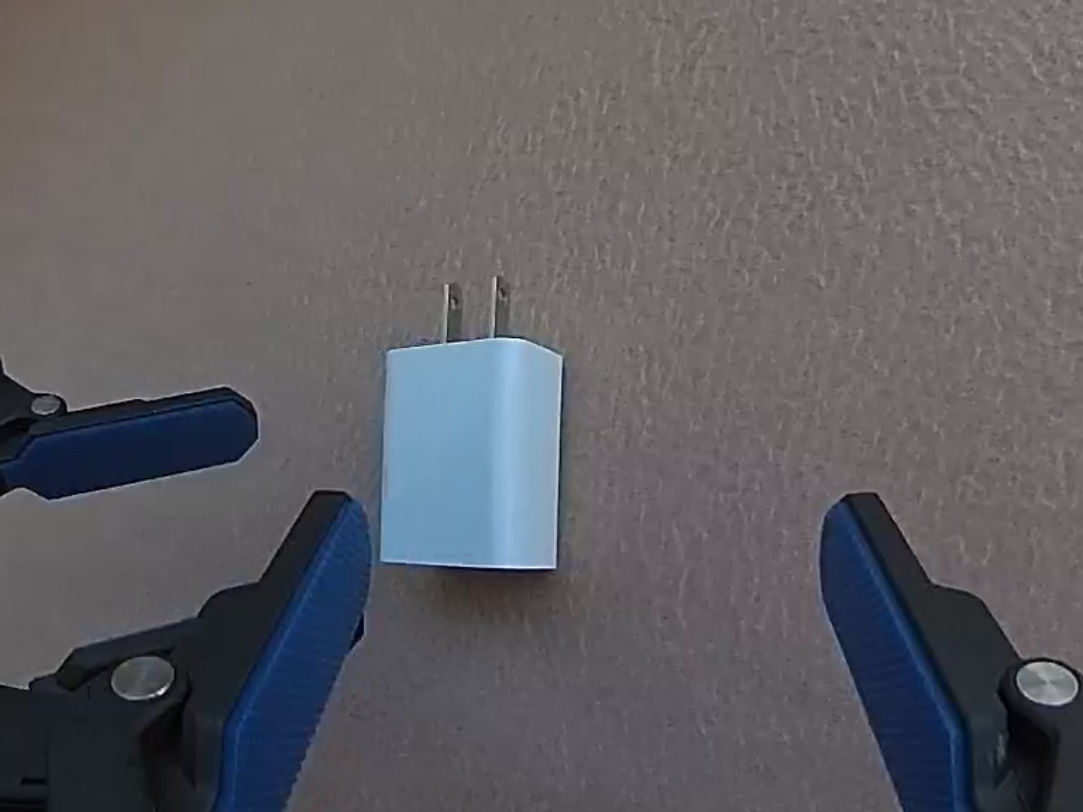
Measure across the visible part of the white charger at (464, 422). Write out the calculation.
Actual size ≈ 3.7 cm
Edge pixels: (384, 420), (559, 425)
Apparent size = sqrt((559 - 384)^2 + (425 - 420)^2) = 175 px
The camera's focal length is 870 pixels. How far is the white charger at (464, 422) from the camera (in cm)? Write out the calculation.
Depth = focal length * actual size / apparent size = 870 * 3.7 / 175 = 18.4 cm
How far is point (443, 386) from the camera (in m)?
0.18
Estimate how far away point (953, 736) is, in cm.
6.7
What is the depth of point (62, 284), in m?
0.30
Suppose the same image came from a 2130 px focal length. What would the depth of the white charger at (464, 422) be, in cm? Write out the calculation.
Depth = focal length * actual size / apparent size = 2130 * 3.7 / 175 = 45.0 cm
